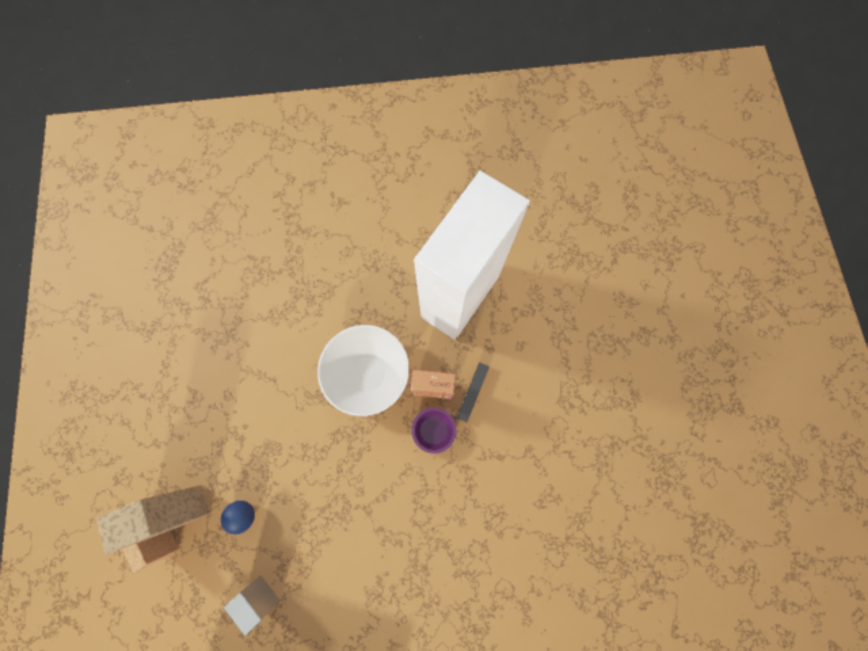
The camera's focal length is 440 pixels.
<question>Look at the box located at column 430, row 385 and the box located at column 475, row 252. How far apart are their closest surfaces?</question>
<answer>6.0 cm.</answer>
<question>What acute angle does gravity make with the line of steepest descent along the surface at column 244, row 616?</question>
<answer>90°.</answer>
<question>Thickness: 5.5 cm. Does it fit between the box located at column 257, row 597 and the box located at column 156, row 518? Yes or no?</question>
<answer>Yes.</answer>
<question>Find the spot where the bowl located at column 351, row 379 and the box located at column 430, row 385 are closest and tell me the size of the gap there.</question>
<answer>0.9 cm.</answer>
